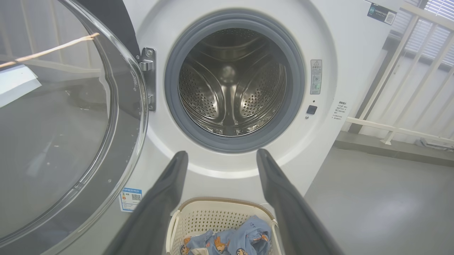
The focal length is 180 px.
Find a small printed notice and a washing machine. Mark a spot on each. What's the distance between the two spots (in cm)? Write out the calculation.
Small printed notice: pixel (341, 108), depth ≈ 41.4 cm
Washing machine: pixel (257, 91), depth ≈ 42.4 cm
Offset in the image plane ≈ 20.2 cm
Depth offset = 42.4 - 41.4 = 1.0 cm
Straight-line distance = √(offset in the image plane² + depth offset²) = √(20.2² + 1.0²) = 20.2 cm
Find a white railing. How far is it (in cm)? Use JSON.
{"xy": [407, 92], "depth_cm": 113.2}
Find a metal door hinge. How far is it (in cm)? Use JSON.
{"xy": [147, 59], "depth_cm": 33.5}
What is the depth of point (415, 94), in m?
1.113
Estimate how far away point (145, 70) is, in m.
0.334
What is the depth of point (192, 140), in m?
0.444
